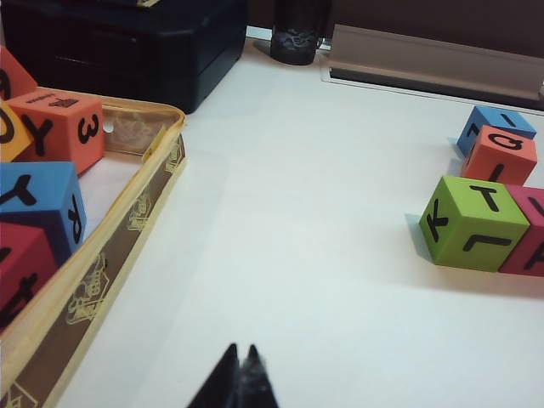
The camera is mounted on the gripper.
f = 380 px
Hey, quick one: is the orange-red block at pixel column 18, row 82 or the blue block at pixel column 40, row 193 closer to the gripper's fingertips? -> The blue block.
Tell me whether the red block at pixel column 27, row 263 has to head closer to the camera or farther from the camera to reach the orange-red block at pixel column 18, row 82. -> Farther.
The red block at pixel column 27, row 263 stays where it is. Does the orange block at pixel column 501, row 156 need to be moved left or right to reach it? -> Left.
